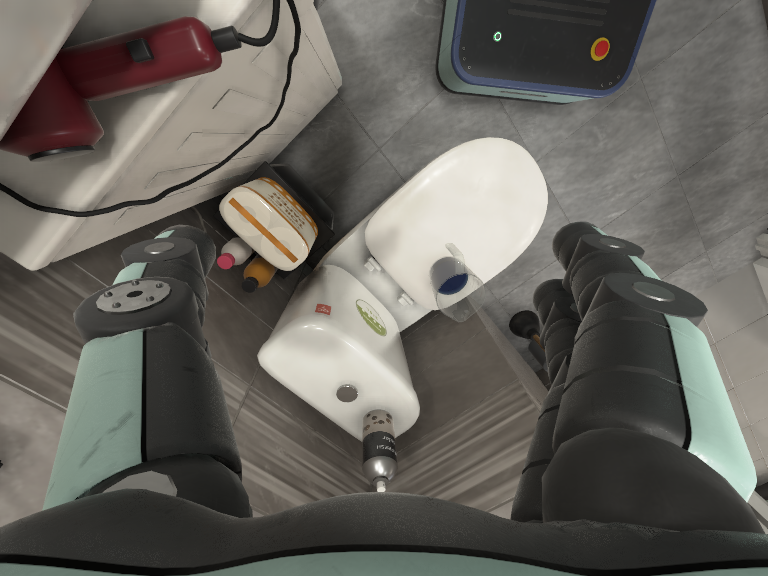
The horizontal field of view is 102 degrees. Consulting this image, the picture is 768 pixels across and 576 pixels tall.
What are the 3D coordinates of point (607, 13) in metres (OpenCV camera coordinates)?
(0.545, -0.669, 0.764)

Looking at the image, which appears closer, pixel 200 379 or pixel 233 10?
pixel 200 379

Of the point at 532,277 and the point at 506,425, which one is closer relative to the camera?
the point at 506,425

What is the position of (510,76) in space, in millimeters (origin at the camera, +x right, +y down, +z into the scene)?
(327, -547, 809)

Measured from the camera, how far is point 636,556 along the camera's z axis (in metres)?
0.031

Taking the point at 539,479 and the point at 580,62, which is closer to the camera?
the point at 539,479

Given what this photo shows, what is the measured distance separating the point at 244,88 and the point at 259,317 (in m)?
0.534

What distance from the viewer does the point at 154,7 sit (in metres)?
0.278

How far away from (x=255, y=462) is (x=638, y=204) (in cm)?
155.6

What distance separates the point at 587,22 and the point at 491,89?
245mm

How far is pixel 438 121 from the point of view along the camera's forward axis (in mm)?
1076

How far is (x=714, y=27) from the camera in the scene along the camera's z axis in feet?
3.296

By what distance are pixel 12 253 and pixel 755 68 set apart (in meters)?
1.961

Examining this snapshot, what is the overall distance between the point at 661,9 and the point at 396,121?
2.889 ft

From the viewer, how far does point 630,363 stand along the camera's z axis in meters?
0.058

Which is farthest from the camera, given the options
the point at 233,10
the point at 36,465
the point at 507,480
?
the point at 507,480

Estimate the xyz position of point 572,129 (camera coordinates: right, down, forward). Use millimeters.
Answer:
(669, -563, 1112)

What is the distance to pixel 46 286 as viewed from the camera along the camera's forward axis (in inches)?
18.05

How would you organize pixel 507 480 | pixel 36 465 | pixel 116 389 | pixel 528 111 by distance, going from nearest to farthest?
pixel 116 389
pixel 36 465
pixel 507 480
pixel 528 111

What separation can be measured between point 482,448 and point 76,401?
0.684m

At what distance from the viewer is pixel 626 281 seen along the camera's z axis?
0.089 meters

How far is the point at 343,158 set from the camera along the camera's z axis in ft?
3.640

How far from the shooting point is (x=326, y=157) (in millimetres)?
1105
